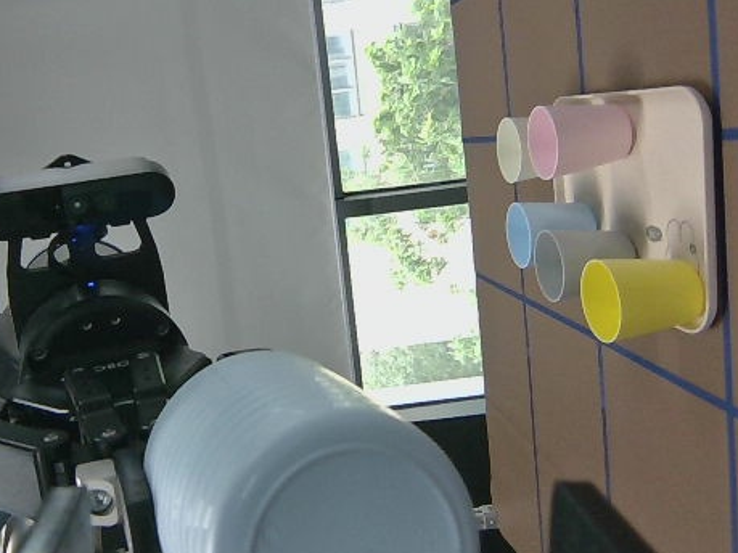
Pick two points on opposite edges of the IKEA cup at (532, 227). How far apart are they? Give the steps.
Actual size ~ 9.4 cm
Edges: (508, 242), (578, 202)
Size in pixels = sqrt((578 - 508)**2 + (242 - 202)**2) = 81 px
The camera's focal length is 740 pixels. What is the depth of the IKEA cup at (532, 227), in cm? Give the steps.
Distance from the camera = focal length * actual size / size in pixels = 740 * 9.4 / 81 = 85.9 cm
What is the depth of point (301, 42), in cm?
226.0
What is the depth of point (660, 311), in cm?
65.1
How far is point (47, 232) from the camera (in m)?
0.323
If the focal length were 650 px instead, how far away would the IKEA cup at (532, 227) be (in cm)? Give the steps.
Distance from the camera = focal length * actual size / size in pixels = 650 * 9.4 / 81 = 75.4 cm
